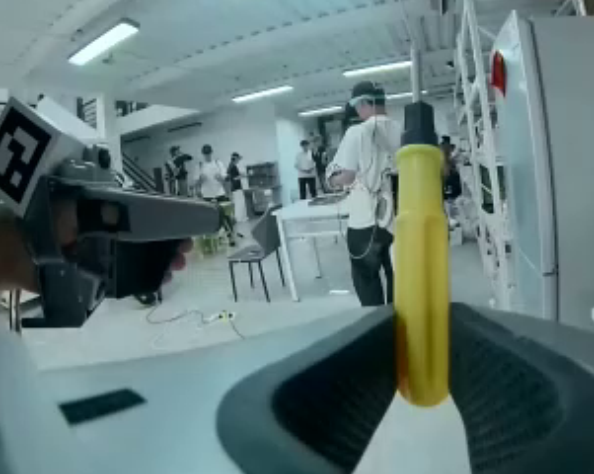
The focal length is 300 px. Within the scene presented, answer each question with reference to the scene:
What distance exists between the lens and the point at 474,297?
1896mm

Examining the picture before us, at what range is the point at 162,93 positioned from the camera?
457.6cm

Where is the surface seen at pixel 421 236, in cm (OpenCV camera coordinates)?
(4.5, 0.1, 10.5)

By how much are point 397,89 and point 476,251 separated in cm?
291.2

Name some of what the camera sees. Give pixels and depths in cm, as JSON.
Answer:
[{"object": "yellow handle", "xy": [425, 275], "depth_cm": 10.4}]

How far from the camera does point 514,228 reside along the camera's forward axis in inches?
40.43

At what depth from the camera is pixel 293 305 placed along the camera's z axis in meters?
2.602

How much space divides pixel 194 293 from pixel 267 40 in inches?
117.81

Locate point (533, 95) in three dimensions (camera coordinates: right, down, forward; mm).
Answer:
(646, -387, 587)

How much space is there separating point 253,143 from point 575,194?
4295mm

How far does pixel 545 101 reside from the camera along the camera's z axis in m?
0.576

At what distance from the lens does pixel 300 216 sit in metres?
2.302

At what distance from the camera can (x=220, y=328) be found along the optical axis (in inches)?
97.06

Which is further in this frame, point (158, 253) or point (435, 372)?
point (158, 253)

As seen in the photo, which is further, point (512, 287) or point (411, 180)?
point (512, 287)

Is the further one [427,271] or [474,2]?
[474,2]

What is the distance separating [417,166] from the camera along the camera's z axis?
0.108 metres

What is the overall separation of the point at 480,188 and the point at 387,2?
242.9cm
